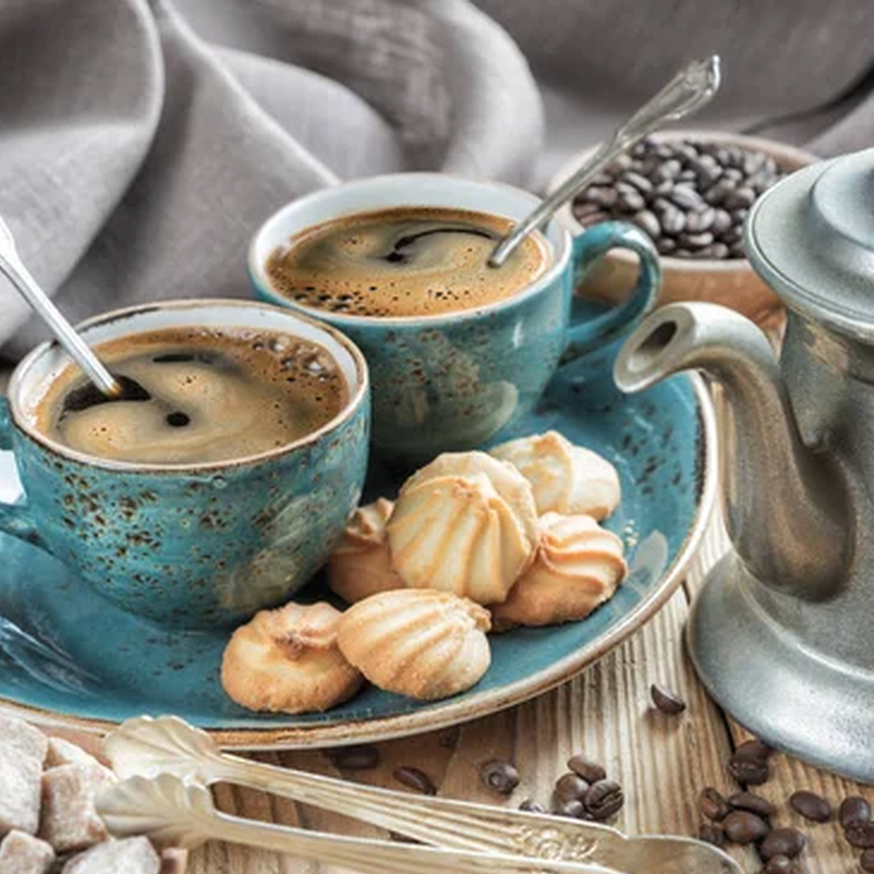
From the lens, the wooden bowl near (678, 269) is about 75.5 centimetres away.
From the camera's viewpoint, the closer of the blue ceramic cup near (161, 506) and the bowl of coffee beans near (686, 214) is the blue ceramic cup.
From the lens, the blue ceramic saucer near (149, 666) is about 62.4 centimetres away.
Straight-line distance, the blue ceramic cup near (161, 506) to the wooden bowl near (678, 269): 21.4 centimetres.
